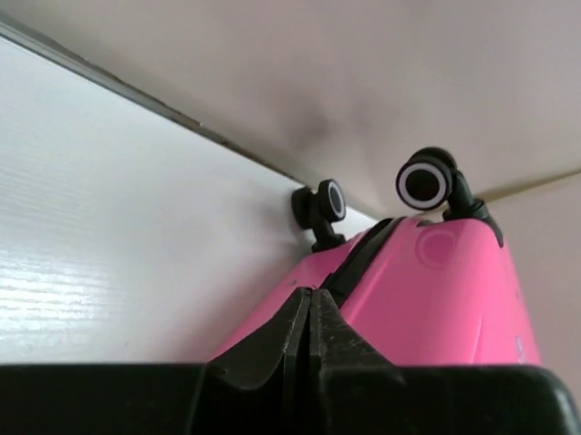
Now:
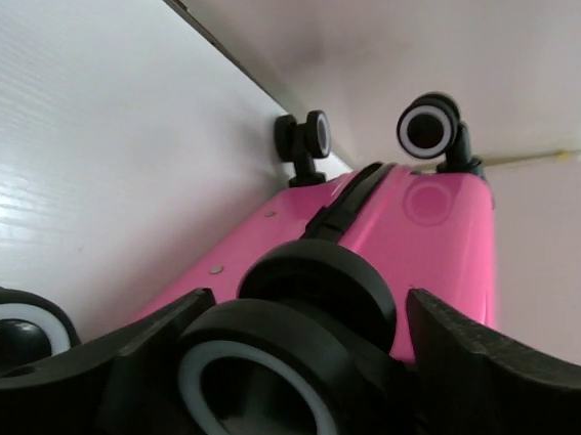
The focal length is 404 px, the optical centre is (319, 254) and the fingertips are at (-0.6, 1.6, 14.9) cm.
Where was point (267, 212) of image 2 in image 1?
[290, 281]
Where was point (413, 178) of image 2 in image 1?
[421, 228]
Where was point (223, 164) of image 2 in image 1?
[247, 242]
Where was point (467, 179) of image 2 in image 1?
[469, 223]
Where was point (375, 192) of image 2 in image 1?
[382, 249]
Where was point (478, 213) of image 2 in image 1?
[478, 254]
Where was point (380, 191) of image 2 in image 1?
[387, 247]
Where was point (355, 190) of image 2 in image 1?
[361, 252]
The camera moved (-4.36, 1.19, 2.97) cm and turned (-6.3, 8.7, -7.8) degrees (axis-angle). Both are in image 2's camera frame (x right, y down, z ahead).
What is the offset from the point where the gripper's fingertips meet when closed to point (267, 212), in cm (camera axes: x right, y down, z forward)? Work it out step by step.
In image 1: (290, 281)
Lens distortion: small
Without the rotation = (290, 281) rotated by (6.3, -8.7, 7.8) degrees = (227, 228)
Parallax in x = 227 − 267 = -40 px
Pixels from centre = 227 − 319 = -92 px
Depth = (focal length × move right − pixels from centre × move ahead) / parallax = (404 × (-4.36) − (-92) × 2.97) / (-40) = (-1761.44 − (-273.24)) / (-40) = -1488.2 / (-40) = 37.2 cm
Right of the camera = (x − centre x) × depth / focal length = (267 − 319) × 37.2 / 404 = -4.8 cm
Down from the camera = (y − centre y) × depth / focal length = (212 − 254) × 37.2 / 404 = -3.9 cm
Offset = (right, down, depth) − fingertips = (-4.8, -3.9, 37.2) − (-0.6, 1.6, 14.9) = (-4.2, -5.5, 22.3) cm
Between the fingers? no
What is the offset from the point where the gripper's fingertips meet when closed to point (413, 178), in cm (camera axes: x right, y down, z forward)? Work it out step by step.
In image 1: (421, 228)
Lens distortion: small
Without the rotation = (421, 228) rotated by (6.3, -8.7, 7.8) degrees = (364, 194)
Parallax in x = 364 − 413 = -49 px
Pixels from centre = 364 − 319 = 45 px
Depth = (focal length × move right − pixels from centre × move ahead) / parallax = (404 × (-4.36) − 45 × 2.97) / (-49) = (-1761.44 − 133.65) / (-49) = -1895.09 / (-49) = 38.7 cm
Right of the camera = (x − centre x) × depth / focal length = (413 − 319) × 38.7 / 404 = 9.0 cm
Down from the camera = (y − centre y) × depth / focal length = (178 − 254) × 38.7 / 404 = -7.3 cm
Offset = (right, down, depth) − fingertips = (9.0, -7.3, 38.7) − (-0.6, 1.6, 14.9) = (9.6, -8.9, 23.8) cm
Between the fingers? no
